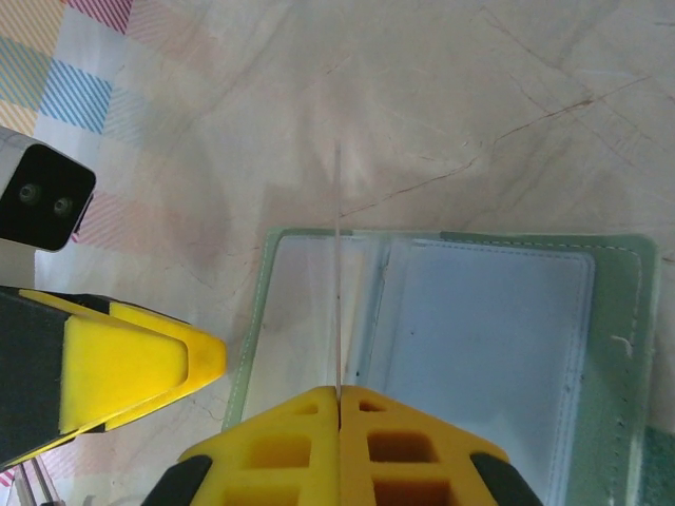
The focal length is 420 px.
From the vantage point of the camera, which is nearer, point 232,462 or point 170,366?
point 232,462

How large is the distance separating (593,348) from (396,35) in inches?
5.79

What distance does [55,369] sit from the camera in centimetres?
12.3

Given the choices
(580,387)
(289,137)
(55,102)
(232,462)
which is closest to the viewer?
(232,462)

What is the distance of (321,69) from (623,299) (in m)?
0.18

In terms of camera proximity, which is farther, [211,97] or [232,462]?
[211,97]

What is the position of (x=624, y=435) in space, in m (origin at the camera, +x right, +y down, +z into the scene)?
(0.063, 0.039, 0.089)

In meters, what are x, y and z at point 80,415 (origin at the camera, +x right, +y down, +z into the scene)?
(-0.075, 0.048, 0.122)

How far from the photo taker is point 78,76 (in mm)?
641

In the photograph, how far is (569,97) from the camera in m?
0.12

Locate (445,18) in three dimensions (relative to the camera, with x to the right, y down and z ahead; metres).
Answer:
(0.044, -0.092, 0.159)

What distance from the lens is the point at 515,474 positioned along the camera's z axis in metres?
0.06

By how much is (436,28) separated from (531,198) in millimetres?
85

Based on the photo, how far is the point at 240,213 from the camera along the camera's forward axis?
246 mm

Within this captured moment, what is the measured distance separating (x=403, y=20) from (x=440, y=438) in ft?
0.56

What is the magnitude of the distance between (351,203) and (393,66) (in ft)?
0.20

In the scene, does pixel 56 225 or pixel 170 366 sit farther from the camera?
pixel 56 225

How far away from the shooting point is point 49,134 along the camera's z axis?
613mm

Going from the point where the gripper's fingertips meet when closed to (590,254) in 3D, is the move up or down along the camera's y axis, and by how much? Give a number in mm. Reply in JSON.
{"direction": "up", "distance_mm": 35}

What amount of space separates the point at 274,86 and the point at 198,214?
0.10m

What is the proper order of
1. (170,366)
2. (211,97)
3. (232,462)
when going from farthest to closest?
(211,97)
(170,366)
(232,462)

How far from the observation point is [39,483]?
0.46m

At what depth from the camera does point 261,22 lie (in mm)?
280

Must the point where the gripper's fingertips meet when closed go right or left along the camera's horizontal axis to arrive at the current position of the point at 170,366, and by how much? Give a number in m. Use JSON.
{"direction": "left", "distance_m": 0.057}

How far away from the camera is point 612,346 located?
3.65 inches

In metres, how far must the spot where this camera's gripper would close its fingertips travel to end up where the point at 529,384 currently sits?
0.05

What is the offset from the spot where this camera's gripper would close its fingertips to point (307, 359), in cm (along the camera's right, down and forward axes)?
(-1.2, 0.9, 7.9)
